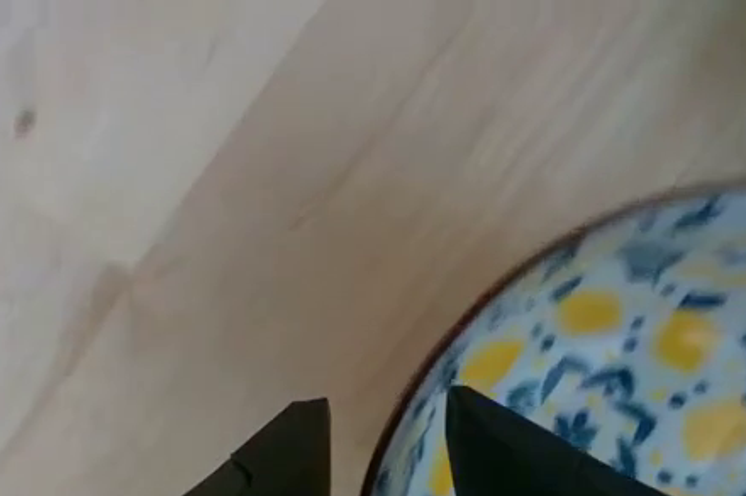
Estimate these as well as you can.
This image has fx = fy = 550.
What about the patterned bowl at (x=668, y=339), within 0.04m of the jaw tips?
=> nope
